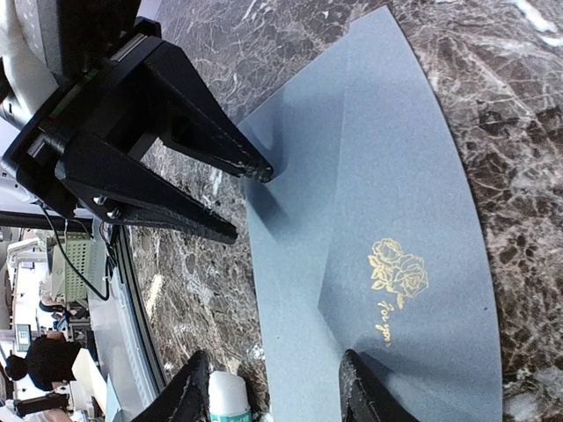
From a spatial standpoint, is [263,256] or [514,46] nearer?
[514,46]

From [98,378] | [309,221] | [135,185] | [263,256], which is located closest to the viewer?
[135,185]

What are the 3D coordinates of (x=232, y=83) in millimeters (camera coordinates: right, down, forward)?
(-28, -88, 193)

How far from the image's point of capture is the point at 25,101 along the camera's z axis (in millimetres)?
87

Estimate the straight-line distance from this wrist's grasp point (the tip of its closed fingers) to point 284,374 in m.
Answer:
0.045

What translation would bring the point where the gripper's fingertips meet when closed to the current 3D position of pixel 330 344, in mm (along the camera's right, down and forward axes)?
(22, 1, 18)

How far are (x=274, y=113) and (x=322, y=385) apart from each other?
132mm

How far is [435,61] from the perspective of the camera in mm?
86

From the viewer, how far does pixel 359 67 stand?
11.1 centimetres

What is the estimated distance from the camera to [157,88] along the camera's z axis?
0.400 feet

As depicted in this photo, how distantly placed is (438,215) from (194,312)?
7.05 inches

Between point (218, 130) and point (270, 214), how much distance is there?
0.048m

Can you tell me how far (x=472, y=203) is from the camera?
7.6 cm

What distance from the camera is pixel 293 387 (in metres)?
0.124

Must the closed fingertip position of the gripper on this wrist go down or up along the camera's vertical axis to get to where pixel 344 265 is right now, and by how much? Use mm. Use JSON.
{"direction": "up", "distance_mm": 32}

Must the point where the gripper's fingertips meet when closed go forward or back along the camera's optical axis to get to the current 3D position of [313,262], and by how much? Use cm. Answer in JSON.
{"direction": "forward", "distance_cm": 2.9}

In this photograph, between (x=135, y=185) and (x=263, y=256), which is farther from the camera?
(x=263, y=256)

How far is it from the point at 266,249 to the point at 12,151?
0.411ft

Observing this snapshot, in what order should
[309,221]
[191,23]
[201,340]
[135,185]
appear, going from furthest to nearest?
[191,23]
[201,340]
[309,221]
[135,185]

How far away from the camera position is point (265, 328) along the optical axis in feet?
0.471

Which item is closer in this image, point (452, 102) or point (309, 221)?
point (452, 102)

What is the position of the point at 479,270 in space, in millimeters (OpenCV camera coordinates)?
(60, 17, 73)

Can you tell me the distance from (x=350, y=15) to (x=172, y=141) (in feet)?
0.373

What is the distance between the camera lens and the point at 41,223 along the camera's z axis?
63.7 cm

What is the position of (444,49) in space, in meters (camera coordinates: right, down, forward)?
(0.060, -0.057, 0.084)

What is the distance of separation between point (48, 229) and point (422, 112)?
86.3 centimetres

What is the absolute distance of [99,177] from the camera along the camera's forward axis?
99 millimetres
